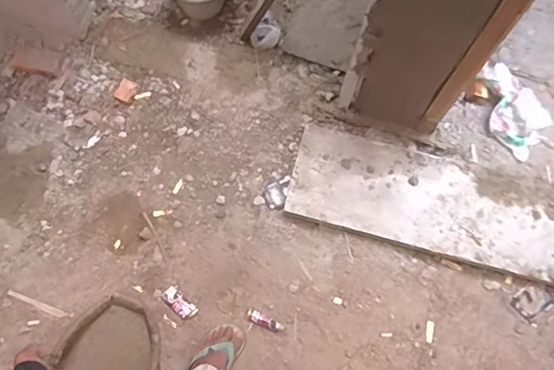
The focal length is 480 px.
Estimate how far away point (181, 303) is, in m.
1.40
